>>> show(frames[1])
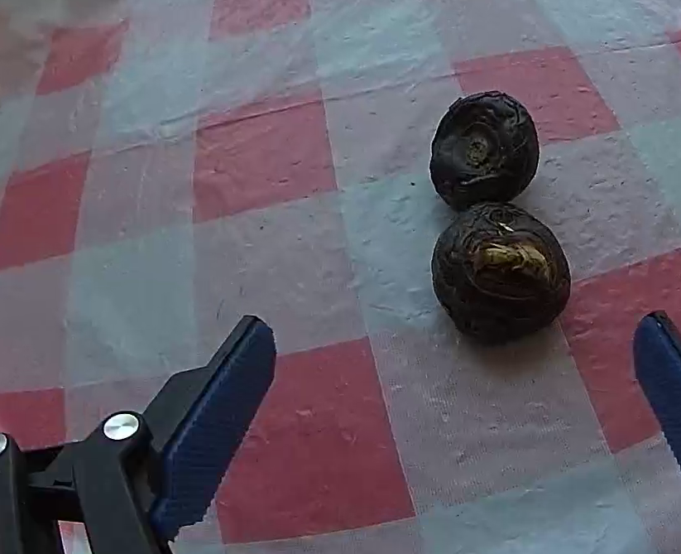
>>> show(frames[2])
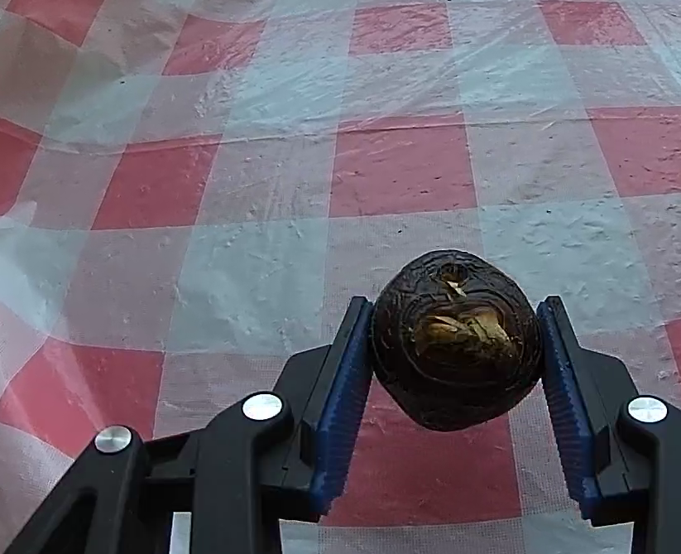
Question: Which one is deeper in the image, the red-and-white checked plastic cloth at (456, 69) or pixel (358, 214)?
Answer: the red-and-white checked plastic cloth at (456, 69)

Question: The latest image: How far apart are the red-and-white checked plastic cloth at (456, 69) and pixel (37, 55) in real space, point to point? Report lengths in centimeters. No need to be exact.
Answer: 24 centimeters

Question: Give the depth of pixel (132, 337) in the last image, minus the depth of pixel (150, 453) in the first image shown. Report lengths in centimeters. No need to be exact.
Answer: 10 centimeters

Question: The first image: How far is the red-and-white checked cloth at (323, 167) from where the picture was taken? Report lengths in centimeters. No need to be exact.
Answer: 19 centimeters

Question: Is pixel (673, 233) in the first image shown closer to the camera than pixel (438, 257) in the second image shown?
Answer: nope

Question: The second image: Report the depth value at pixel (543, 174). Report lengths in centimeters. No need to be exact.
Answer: 19 centimeters

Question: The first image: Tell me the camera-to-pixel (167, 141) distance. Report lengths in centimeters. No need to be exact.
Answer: 21 centimeters

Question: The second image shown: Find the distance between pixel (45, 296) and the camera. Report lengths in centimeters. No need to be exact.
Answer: 20 centimeters

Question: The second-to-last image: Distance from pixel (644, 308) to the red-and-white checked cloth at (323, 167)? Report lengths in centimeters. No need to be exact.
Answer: 12 centimeters

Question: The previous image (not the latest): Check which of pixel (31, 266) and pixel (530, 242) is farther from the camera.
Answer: pixel (31, 266)

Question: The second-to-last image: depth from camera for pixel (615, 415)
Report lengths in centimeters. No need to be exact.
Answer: 13 centimeters

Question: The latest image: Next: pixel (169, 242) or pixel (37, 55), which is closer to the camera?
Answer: pixel (169, 242)

